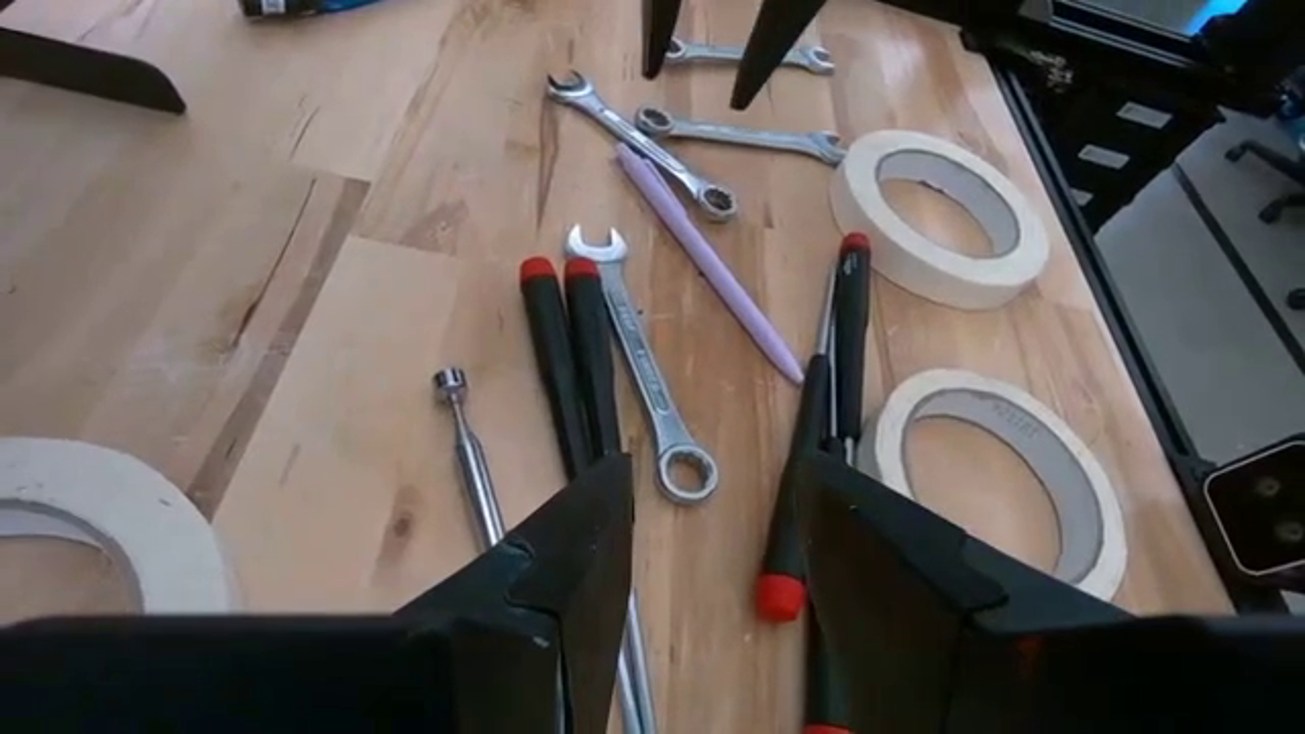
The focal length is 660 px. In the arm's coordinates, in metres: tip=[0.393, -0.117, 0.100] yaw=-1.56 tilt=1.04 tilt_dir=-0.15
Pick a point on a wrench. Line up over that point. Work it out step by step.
Wrench: pixel (573, 92)
Going straight down, the gripper lands at: (598, 659)
Error right in the picture: about -0.031 m
Error up in the picture: about 0.268 m
Picture right, in the arm's axes = (cos(yaw), sin(yaw)) = (cos(-1.56), sin(-1.56)) = (0.011, -1.000)
Picture up, in the arm's axes = (-sin(yaw), cos(yaw)) = (1.000, 0.011)
Move = error right * picture right + error up * picture up = -0.031 * (0.011, -1.000) + 0.268 * (1.000, 0.011) = (0.268, 0.034) m
New position = tip + move = (0.393, -0.117) + (0.268, 0.034) = (0.661, -0.083) m
Distance to move = sqrt(0.268^2 + 0.034^2) = 0.270 m
Lined up before moving (within 0.02 m)? 0.270 >= 0.02, so no
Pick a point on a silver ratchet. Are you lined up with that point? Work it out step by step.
Silver ratchet: pixel (659, 125)
Going straight down, the gripper lands at: (598, 659)
Error right in the picture: about 0.014 m
Error up in the picture: about 0.260 m
Picture right, in the arm's axes = (cos(yaw), sin(yaw)) = (cos(-1.56), sin(-1.56)) = (0.011, -1.000)
Picture up, in the arm's axes = (-sin(yaw), cos(yaw)) = (1.000, 0.011)
Move = error right * picture right + error up * picture up = 0.014 * (0.011, -1.000) + 0.260 * (1.000, 0.011) = (0.260, -0.011) m
New position = tip + move = (0.393, -0.117) + (0.260, -0.011) = (0.653, -0.128) m
Distance to move = sqrt(0.260^2 + (-0.011)^2) = 0.260 m
Lined up (within 0.02 m)? 0.260 >= 0.02, so no
